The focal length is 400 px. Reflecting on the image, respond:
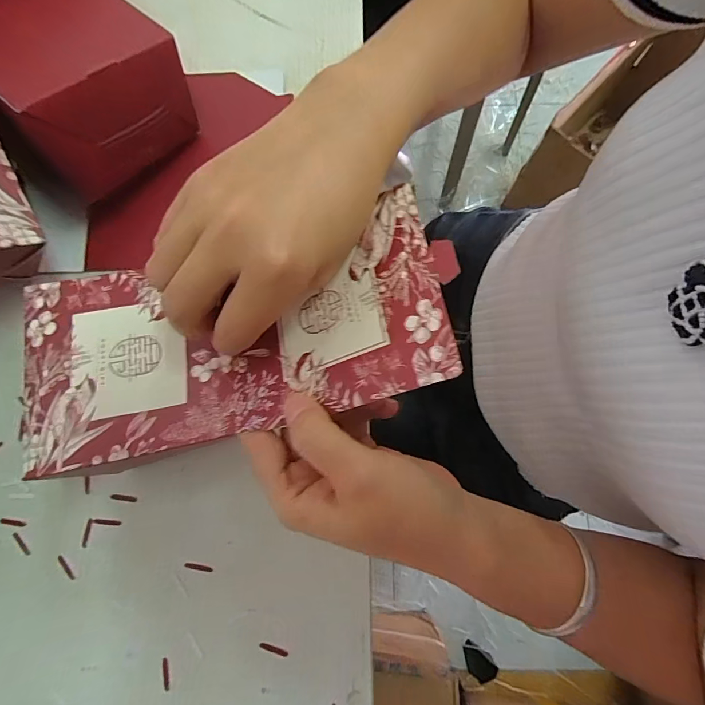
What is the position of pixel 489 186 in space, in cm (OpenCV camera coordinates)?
(37.9, -45.9, 110.3)

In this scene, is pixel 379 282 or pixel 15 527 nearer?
pixel 379 282

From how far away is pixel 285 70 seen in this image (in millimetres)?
318

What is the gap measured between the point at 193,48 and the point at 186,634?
1.381ft

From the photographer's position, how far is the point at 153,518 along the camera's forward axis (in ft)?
0.83

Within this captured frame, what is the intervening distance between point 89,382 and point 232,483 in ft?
0.36

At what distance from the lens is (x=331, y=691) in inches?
9.19

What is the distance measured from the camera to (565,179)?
98.4 cm

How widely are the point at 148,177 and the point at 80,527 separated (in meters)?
0.24

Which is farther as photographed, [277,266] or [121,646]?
[121,646]

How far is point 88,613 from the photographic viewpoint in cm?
24.3

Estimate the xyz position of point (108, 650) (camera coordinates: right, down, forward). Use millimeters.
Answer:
(-147, 179, 240)

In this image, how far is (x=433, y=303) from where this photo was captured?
166 mm

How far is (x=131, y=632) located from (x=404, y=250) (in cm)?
27.2

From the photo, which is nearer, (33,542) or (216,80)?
(33,542)

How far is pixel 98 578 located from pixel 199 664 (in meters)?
0.08

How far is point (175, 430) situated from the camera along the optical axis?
186 mm

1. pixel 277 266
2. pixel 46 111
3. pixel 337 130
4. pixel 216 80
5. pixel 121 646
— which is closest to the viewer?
pixel 277 266

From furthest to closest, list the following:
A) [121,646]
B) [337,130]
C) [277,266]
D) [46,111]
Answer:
1. [121,646]
2. [46,111]
3. [337,130]
4. [277,266]

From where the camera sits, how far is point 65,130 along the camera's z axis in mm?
227

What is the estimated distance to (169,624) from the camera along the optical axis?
24.0cm

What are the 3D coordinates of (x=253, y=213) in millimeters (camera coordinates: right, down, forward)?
(-35, -49, 139)

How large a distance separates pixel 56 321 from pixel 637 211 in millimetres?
316
